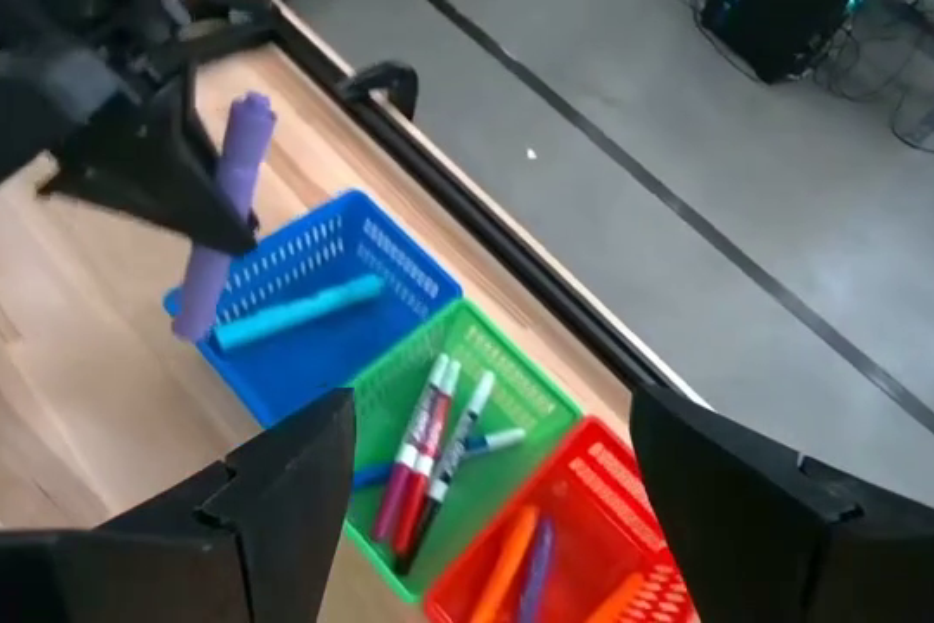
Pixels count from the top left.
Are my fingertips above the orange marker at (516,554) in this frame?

Yes.

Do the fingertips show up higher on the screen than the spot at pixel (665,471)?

Yes.

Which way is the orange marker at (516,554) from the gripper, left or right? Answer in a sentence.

The side of the gripper that the orange marker at (516,554) is on is the right.

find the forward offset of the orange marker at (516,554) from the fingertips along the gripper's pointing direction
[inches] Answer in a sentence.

For the fingertips to be even with the orange marker at (516,554), the arm must advance 6.7 inches.

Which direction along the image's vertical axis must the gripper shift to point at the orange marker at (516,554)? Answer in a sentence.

Seen from the hand camera, aiming at the orange marker at (516,554) calls for a shift down.

